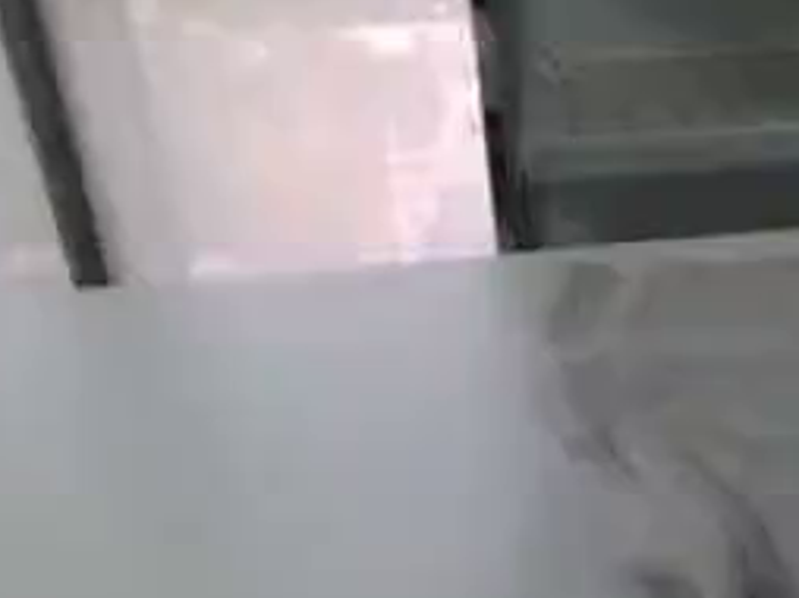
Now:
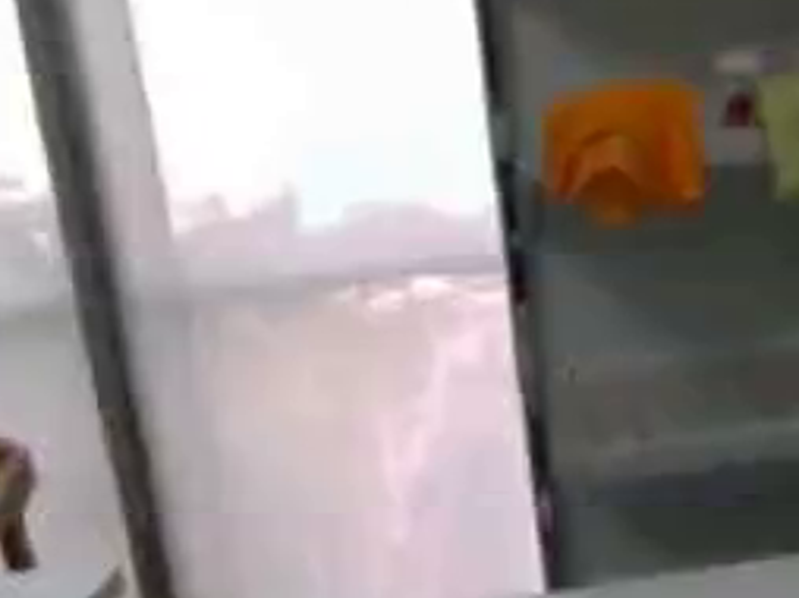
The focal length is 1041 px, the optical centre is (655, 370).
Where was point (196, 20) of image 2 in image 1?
out of view
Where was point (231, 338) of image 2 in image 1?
[162, 3]
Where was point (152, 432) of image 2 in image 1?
[78, 112]
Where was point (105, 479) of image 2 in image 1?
[29, 164]
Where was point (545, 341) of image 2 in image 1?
[525, 20]
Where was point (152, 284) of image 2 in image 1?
out of view
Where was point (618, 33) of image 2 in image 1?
out of view
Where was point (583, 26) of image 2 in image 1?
out of view
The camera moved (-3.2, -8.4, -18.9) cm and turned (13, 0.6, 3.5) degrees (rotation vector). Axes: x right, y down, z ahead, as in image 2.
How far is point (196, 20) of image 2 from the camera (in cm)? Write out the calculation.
Match in image 1: out of view, so can't triangulate
Depth ≈ 164.8 cm
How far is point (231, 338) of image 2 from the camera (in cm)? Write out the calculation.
Match in image 1: (162, 3)
Lens distortion: small
Without the rotation = (162, 3) rotated by (-13, -0.6, -3.5) degrees = (159, 281)
Shift in x = 159 − 231 = -72 px
Pixels from centre = 159 − 655 = -496 px
Depth = (focal length × move right − pixels from centre × move ahead) / shift = (1041 × (-3.2) − (-496) × (-18.9)) / (-72) = (-3331.2 − 9374.4) / (-72) = -12705.6 / (-72) = 176.5 cm
